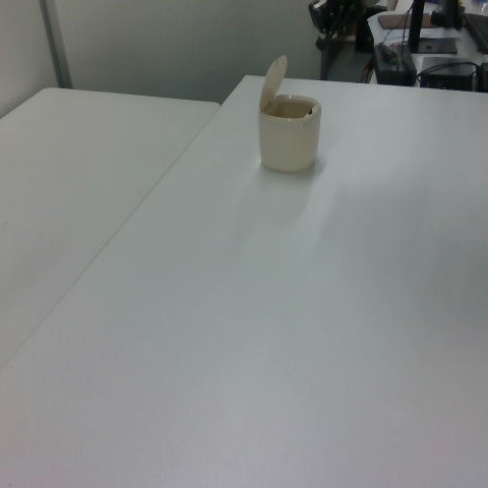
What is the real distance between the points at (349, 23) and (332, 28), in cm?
3.7
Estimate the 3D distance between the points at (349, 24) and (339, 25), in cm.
2.5
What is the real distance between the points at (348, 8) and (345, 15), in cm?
1.4
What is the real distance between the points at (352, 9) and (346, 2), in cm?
1.9
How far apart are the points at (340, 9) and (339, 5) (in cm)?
0.7
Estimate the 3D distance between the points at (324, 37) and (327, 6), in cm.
7.6
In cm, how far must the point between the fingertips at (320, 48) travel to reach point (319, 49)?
0.9
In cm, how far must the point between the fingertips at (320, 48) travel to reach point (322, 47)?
1.6
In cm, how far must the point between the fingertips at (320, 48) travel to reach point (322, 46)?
1.7
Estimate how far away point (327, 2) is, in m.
1.123
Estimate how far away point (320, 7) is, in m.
1.130
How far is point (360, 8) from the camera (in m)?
1.180
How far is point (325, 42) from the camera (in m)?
1.204
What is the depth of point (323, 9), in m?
1.138
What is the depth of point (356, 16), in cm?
118.4
